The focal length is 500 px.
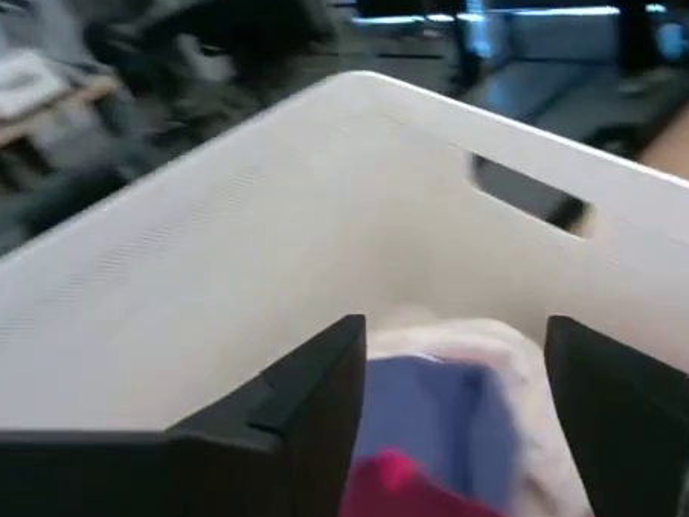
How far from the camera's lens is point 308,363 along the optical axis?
3.22 inches

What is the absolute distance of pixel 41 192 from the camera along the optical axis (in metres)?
2.511

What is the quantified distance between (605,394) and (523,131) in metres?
0.195

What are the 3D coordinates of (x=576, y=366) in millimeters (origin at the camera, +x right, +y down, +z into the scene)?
(42, 19, 84)

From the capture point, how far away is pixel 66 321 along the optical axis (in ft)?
0.967

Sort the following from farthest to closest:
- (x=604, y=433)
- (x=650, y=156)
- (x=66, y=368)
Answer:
(x=650, y=156), (x=66, y=368), (x=604, y=433)

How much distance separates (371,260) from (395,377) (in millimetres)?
164

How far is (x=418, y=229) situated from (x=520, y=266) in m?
0.100

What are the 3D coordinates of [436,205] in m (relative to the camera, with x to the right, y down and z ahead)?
(0.065, -0.037, 0.340)

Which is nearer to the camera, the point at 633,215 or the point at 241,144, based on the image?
the point at 633,215

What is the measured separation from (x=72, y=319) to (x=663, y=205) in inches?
12.21

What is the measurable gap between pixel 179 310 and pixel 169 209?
6.7 cm

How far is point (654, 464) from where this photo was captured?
62 millimetres

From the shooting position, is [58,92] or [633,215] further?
[58,92]

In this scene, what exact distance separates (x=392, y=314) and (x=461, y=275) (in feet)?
0.318

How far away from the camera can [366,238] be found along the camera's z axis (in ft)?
1.294

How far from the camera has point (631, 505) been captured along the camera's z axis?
2.65 inches

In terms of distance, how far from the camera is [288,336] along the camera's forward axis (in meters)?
0.388

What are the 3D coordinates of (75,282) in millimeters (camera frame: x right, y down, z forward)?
(-148, 13, 291)

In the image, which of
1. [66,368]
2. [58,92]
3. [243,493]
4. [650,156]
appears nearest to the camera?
[243,493]

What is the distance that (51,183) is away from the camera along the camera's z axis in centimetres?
253.8

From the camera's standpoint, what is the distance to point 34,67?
220.0 centimetres

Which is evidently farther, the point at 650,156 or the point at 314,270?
the point at 650,156
